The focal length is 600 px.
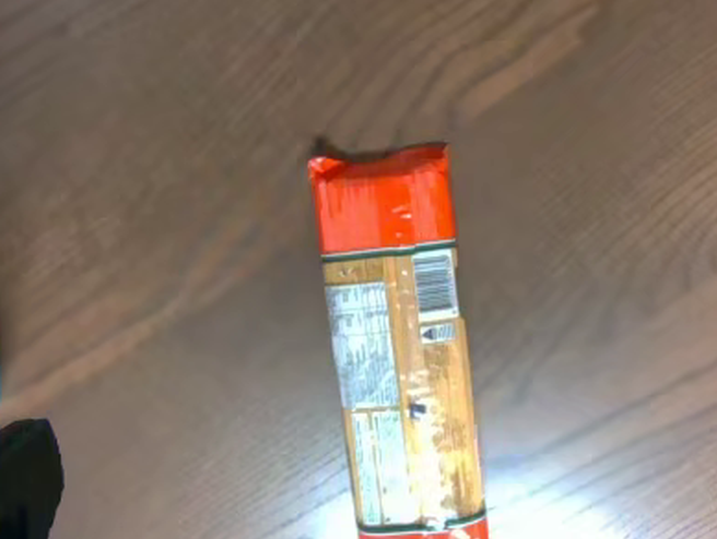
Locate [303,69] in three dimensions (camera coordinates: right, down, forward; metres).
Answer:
(-0.037, -0.138, 0.412)

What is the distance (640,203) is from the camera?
39.0cm

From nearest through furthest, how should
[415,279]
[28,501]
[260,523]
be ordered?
[28,501]
[415,279]
[260,523]

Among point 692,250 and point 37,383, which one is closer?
point 692,250

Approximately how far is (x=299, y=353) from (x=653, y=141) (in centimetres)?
28.3

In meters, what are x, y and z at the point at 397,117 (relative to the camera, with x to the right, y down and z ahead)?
(0.027, -0.104, 0.406)

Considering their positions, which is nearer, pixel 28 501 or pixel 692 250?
pixel 28 501

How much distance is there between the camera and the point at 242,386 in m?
0.433

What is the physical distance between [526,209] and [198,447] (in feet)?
0.937

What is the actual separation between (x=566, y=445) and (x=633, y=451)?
0.046 metres

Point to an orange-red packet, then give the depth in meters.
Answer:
(397, 364), 0.387 meters

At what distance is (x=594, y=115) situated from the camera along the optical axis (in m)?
0.390

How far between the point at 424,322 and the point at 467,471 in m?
0.102

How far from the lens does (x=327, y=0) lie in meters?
0.406

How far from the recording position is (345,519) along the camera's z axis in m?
0.430

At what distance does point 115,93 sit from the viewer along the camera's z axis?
43.0 centimetres

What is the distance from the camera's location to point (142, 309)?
438 millimetres

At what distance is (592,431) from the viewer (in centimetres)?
40.4
